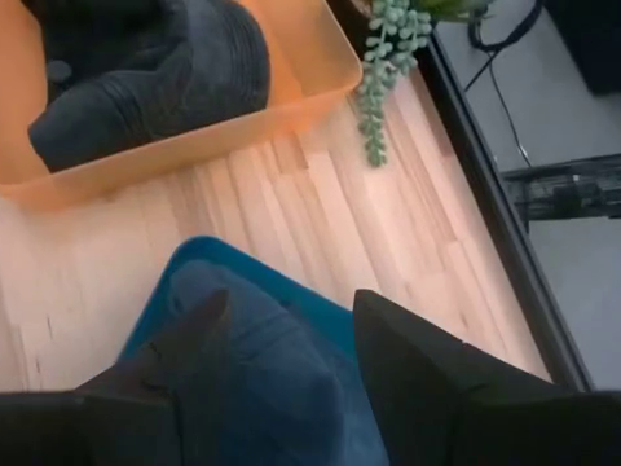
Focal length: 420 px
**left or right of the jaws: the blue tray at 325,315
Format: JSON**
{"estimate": "right"}

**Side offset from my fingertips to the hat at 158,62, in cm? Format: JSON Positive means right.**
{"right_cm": -7}

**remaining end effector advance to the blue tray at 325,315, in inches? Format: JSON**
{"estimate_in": 5}

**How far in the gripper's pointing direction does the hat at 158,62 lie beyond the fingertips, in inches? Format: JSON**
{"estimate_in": 7}

